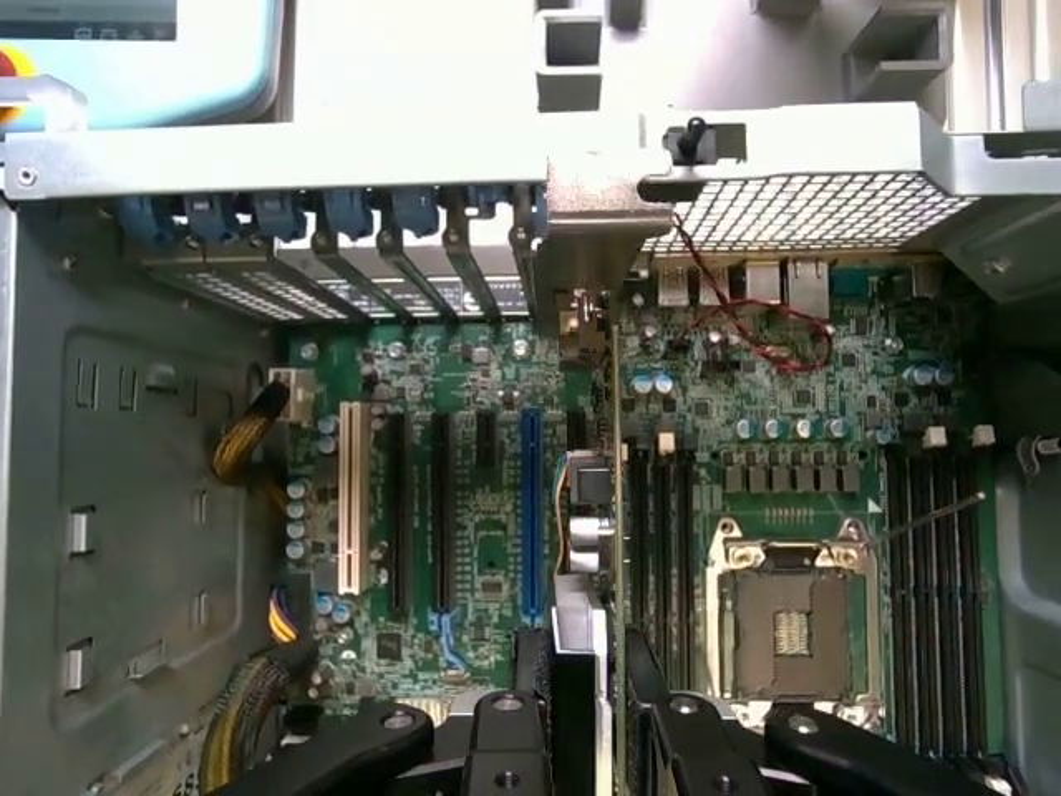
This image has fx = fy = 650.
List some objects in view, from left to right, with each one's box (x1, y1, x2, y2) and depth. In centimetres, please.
black yellow cable bundle: [199, 638, 318, 794]; 22.7 cm
black yellow cable bundle: [212, 381, 290, 486]; 24.2 cm
black yellow cable bundle: [269, 589, 300, 643]; 26.7 cm
green computer motherboard: [288, 264, 1003, 755]; 29.3 cm
beige PCI slot: [338, 403, 371, 595]; 29.5 cm
black RAM slot: [385, 413, 414, 617]; 30.0 cm
black RAM slot: [431, 413, 456, 614]; 29.4 cm
blue PCIe slot: [521, 410, 544, 627]; 29.7 cm
black RAM slot: [565, 408, 589, 451]; 29.6 cm
black RAM slot: [627, 446, 652, 627]; 29.6 cm
black RAM slot: [653, 456, 673, 680]; 29.5 cm
red wire: [675, 216, 832, 373]; 29.6 cm
black RAM slot: [675, 453, 696, 690]; 29.2 cm
black RAM slot: [885, 448, 918, 748]; 28.5 cm
black RAM slot: [907, 456, 942, 753]; 28.9 cm
black RAM slot: [933, 454, 968, 756]; 28.4 cm
black RAM slot: [957, 454, 986, 755]; 28.8 cm

